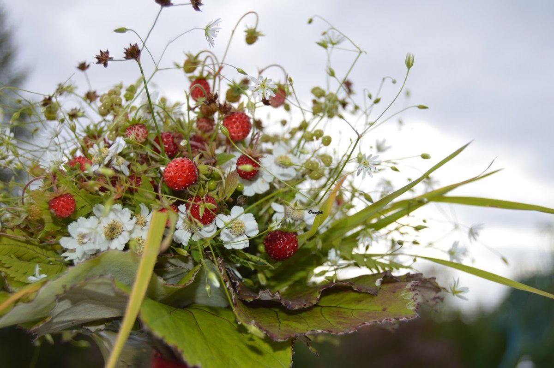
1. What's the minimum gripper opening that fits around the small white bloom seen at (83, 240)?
The true width of the small white bloom seen at (83, 240) is 1.8cm.
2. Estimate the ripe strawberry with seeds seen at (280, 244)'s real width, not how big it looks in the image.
From the image, the width of the ripe strawberry with seeds seen at (280, 244) is estimated at 1.2cm.
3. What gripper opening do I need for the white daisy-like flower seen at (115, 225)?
The breadth of the white daisy-like flower seen at (115, 225) is about 1.6cm.
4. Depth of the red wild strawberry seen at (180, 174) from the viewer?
Along the camera's viewing axis, the red wild strawberry seen at (180, 174) is 21.5cm out.
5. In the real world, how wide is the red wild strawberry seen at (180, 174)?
The real width of the red wild strawberry seen at (180, 174) is roughly 1.2cm.
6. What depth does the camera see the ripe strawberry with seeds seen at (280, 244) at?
The ripe strawberry with seeds seen at (280, 244) appears at a camera distance of 22.8cm.
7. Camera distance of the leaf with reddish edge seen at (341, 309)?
In this image, the depth of the leaf with reddish edge seen at (341, 309) is roughly 22.8cm.
